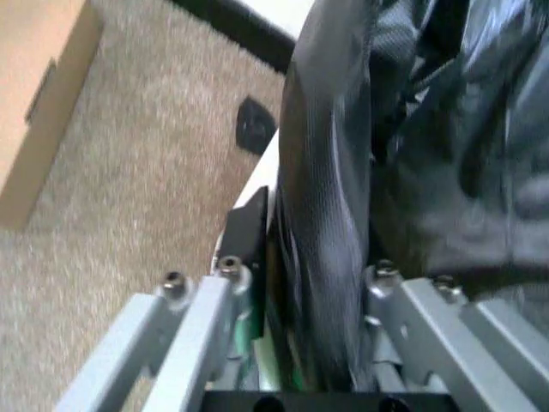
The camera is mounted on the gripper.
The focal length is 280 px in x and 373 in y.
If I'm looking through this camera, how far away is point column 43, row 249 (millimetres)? About 268 millimetres.
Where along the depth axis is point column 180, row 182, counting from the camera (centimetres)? 33.3 centimetres, roughly.
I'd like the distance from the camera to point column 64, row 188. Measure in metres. That's 0.283 metres.
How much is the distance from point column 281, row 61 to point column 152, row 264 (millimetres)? I get 267 millimetres.
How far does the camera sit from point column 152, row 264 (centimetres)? It's 30.6 centimetres away.
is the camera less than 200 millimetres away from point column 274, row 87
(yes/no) No
